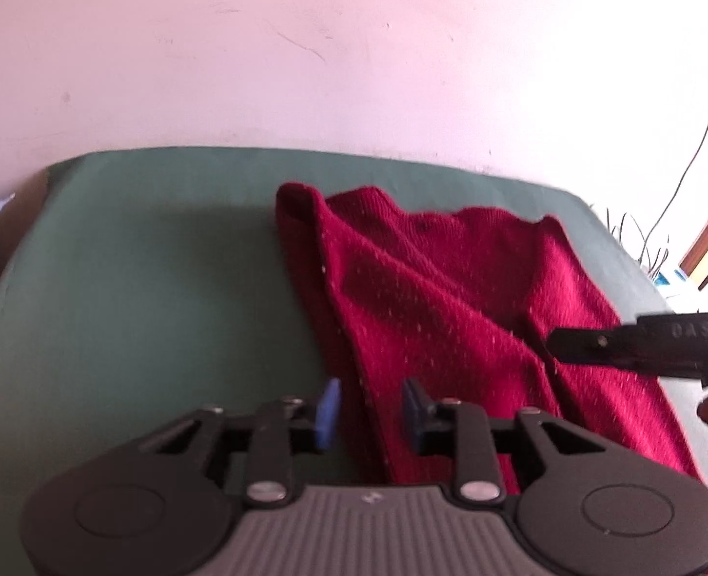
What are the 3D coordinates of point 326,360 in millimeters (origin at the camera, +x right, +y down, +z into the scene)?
(-15, 40, 198)

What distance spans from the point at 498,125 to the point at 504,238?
245mm

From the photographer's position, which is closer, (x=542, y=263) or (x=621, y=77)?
(x=542, y=263)

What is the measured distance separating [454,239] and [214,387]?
0.24 meters

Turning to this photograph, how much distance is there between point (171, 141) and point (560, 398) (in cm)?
46.2

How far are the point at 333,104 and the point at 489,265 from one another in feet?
0.88

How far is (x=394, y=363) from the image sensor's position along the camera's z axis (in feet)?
0.62

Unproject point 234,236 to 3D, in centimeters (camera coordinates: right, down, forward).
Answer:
(-9.2, -4.0, 26.5)

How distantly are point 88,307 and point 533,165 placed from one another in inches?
24.86

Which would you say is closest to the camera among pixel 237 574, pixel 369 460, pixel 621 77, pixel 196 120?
pixel 237 574

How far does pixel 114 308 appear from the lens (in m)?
0.19

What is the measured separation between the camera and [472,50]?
1.252 feet

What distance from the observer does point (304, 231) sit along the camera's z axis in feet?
0.87

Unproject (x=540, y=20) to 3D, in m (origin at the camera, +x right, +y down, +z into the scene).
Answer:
(0.254, -0.385, 0.353)

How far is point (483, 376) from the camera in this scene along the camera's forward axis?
18.7cm

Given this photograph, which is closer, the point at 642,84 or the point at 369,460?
the point at 369,460

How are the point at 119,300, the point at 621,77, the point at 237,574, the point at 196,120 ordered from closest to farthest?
the point at 237,574
the point at 119,300
the point at 196,120
the point at 621,77

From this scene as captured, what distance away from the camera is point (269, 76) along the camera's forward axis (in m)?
0.35

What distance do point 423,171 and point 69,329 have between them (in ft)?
1.39

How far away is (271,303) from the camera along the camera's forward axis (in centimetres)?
22.3

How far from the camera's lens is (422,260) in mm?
282

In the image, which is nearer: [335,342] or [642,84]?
[335,342]

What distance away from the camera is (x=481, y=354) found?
0.19m
